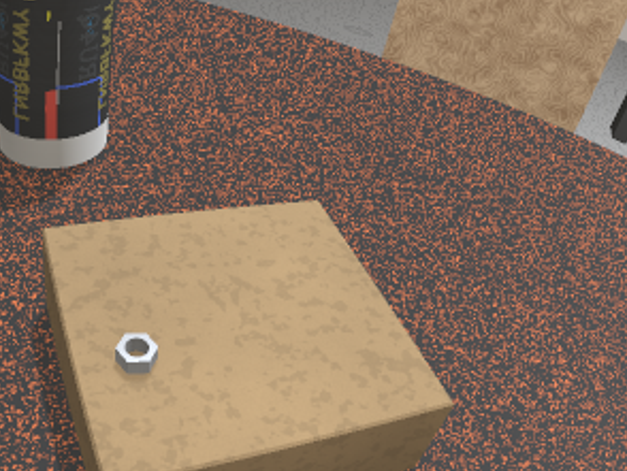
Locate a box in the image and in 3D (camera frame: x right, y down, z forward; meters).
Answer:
(235, 363), at (-0.021, 0.034, 0.176)

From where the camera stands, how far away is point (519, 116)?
0.446m

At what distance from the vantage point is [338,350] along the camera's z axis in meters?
0.188

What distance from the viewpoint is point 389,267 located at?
0.281 metres

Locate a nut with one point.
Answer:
(135,346)

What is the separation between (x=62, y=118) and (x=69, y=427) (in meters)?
0.140

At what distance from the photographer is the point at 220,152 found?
0.322m

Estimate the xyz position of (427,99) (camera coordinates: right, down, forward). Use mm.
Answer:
(73, -89, 428)

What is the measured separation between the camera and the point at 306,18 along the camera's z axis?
2.813 meters

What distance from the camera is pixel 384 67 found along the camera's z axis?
1.489 ft

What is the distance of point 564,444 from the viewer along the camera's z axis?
0.225m

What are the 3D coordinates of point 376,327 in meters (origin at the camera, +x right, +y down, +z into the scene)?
(0.019, 0.027, 0.200)

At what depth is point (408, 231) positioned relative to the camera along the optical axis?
30.5cm
